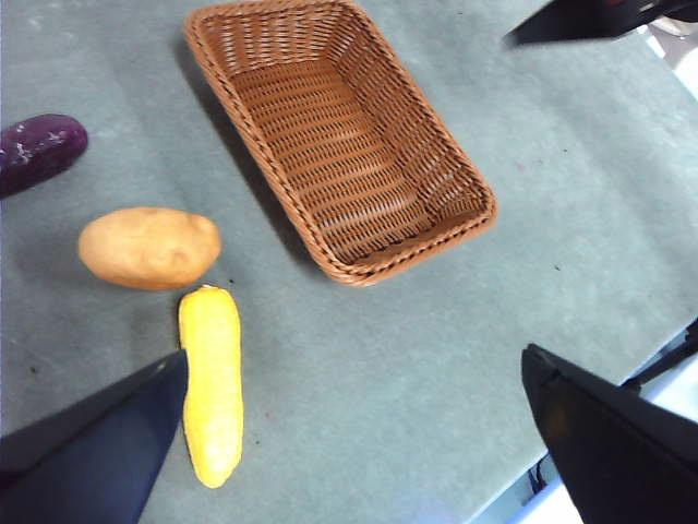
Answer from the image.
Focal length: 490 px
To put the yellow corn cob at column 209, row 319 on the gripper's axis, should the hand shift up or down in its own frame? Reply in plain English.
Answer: The gripper should go down.
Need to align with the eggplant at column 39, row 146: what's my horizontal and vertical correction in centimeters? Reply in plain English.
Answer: Just 23.7cm left and 2.3cm up.
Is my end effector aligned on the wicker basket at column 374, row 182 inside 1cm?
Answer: no
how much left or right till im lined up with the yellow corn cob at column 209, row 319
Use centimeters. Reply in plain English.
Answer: For the yellow corn cob at column 209, row 319: 10.3cm left.
